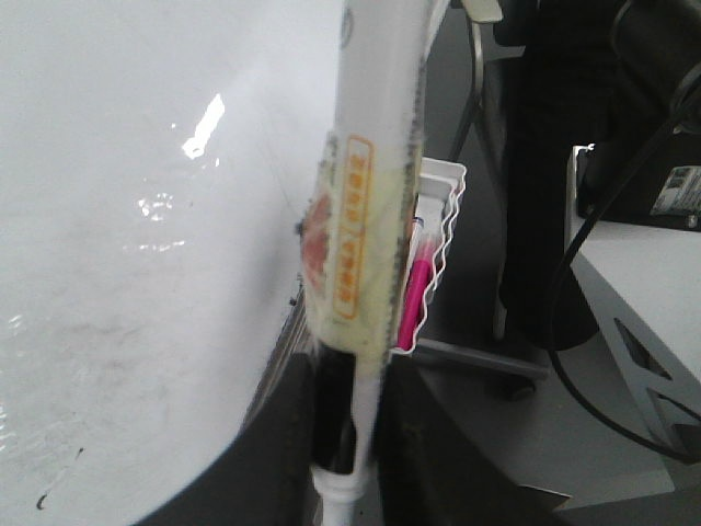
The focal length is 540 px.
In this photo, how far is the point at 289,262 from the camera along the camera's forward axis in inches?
11.15

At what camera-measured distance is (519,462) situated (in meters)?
1.050

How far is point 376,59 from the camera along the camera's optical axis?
8.4cm

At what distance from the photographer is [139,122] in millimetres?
249

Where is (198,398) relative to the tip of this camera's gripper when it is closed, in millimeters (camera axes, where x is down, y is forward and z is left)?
(34, 114, 64)

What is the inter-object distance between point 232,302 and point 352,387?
0.537 ft

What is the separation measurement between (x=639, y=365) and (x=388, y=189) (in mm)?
426

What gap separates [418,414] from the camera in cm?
8.8

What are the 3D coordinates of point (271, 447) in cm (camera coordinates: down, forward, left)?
(2.9, 7.7, 1.1)

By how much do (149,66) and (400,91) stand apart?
21.1 cm

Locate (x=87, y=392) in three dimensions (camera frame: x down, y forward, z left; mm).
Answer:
(56, 202, 98)

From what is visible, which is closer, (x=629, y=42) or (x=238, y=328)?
(x=238, y=328)

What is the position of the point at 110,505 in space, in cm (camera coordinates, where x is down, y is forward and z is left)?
(9.8, 20.3, 9.0)

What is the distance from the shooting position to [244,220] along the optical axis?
0.273 meters

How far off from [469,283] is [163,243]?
40.36 inches

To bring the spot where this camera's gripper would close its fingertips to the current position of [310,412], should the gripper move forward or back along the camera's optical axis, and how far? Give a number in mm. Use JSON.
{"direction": "back", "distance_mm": 26}

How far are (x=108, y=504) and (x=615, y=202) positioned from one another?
0.381 m

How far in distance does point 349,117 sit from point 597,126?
373mm

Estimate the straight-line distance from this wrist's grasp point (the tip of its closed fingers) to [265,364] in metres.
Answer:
0.146

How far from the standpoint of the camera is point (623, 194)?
0.406 m

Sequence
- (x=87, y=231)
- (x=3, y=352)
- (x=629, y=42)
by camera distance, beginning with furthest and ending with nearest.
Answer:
(x=629, y=42) > (x=87, y=231) > (x=3, y=352)

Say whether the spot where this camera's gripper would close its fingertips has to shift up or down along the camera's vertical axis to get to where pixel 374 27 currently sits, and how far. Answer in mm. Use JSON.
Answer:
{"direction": "up", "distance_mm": 66}

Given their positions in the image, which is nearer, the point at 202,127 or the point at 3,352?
the point at 3,352

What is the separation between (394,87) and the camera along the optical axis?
0.085 m

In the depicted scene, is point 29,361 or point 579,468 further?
point 579,468

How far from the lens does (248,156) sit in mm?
286

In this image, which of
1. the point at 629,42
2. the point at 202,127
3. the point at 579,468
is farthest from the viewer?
the point at 579,468
